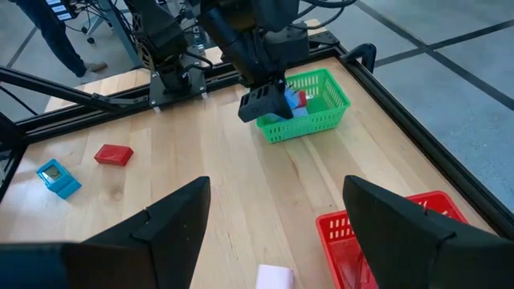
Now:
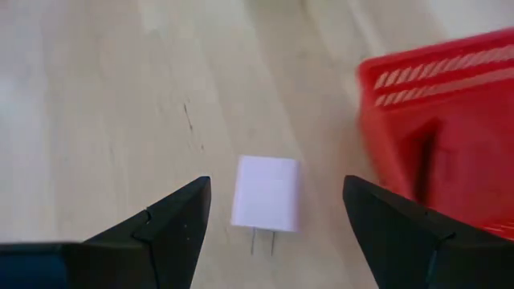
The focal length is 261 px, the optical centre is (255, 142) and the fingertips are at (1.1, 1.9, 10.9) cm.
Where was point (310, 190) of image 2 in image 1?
out of view
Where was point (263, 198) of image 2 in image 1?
out of view
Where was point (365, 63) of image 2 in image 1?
[319, 216]
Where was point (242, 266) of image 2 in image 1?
out of view
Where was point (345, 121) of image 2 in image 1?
[318, 246]
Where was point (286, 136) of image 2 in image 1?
[286, 253]
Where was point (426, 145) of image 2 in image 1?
[356, 265]
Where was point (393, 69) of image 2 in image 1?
[335, 219]
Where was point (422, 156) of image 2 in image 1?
[357, 270]
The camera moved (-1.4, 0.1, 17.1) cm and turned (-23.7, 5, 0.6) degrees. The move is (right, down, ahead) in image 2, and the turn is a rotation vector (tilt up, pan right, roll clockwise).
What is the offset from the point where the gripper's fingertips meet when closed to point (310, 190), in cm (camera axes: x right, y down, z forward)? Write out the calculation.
Same point in image 1: out of view, so can't triangulate
Depth ≈ 18.1 cm
Right of the camera = (x − centre x) × depth ÷ focal length = (310 − 255) × 18.1 ÷ 261 = 3.8 cm
Down from the camera = (y − centre y) × depth ÷ focal length = (190 − 142) × 18.1 ÷ 261 = 3.3 cm
From the fingertips = (right, down, depth) − fingertips = (3.8, 3.3, 18.1) − (1.1, 1.9, 10.9) = (2.7, 1.4, 7.2) cm
Would closing now pinch that exact spot? no
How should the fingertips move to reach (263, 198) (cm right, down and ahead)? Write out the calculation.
Same point in image 1: out of view, so can't triangulate
Depth ≈ 15.7 cm
Right of the camera = (x − centre x) × depth ÷ focal length = (263 − 255) × 15.7 ÷ 261 = 0.5 cm
Down from the camera = (y − centre y) × depth ÷ focal length = (198 − 142) × 15.7 ÷ 261 = 3.4 cm
From the fingertips = (right, down, depth) − fingertips = (0.5, 3.4, 15.7) − (1.1, 1.9, 10.9) = (-0.6, 1.5, 4.8) cm
Would closing now pinch that exact spot? no
